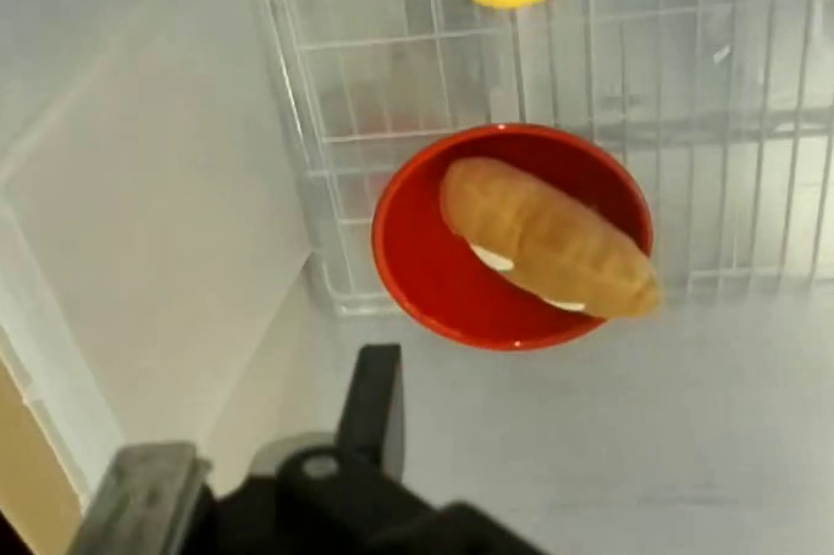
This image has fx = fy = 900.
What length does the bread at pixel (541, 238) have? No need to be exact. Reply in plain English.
Measured along its longest side, the bread at pixel (541, 238) is about 0.15 m.
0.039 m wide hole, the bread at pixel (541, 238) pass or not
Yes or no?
no
